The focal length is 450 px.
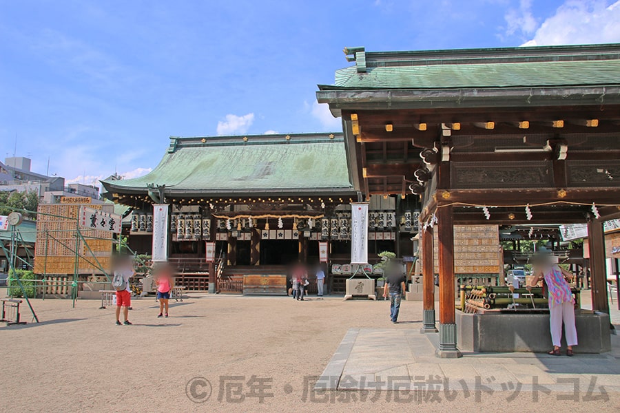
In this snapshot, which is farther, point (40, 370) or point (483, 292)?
point (483, 292)

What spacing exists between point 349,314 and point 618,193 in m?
9.32

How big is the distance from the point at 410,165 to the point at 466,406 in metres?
5.30

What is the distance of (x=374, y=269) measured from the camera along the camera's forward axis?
21797 mm

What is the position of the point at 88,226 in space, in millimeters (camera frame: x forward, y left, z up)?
(18172, 8867, -814)

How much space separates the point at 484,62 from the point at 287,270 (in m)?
17.7

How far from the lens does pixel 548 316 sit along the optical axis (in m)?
7.52

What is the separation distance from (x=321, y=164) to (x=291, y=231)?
4661 millimetres

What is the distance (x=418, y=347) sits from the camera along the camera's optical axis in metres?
8.15

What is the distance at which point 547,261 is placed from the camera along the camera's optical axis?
7.62 meters

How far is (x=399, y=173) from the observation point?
9781 mm

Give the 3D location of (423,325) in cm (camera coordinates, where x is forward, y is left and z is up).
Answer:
(986, -246, -258)

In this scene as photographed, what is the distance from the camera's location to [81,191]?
78.4m

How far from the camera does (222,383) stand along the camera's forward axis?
6.10 m

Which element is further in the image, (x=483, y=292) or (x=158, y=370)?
(x=483, y=292)

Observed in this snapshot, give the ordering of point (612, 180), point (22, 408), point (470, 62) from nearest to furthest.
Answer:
point (22, 408), point (612, 180), point (470, 62)

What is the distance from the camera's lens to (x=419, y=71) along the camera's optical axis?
8.24 meters

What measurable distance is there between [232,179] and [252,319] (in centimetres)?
1332

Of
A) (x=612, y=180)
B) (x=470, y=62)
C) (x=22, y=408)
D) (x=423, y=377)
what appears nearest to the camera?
(x=22, y=408)

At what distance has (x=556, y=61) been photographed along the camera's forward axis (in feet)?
28.4

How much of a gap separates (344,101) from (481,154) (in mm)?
2538

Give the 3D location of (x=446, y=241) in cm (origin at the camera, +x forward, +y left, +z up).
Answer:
(721, -216, -55)

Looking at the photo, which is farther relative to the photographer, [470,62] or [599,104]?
[470,62]
